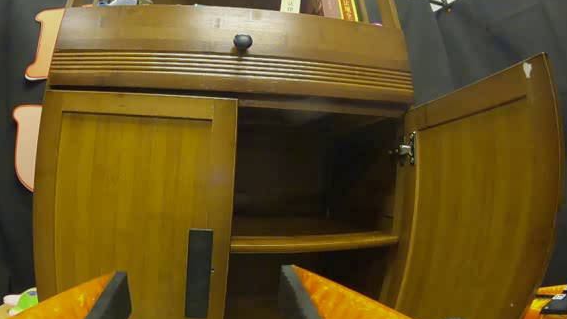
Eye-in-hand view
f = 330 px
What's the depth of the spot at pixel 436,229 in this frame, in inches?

~15.6 in

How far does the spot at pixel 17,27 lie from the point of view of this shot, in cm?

~72.7 cm

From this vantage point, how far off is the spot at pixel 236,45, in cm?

~41.3 cm

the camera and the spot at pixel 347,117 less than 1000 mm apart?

Yes

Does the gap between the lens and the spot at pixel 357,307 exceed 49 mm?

Yes

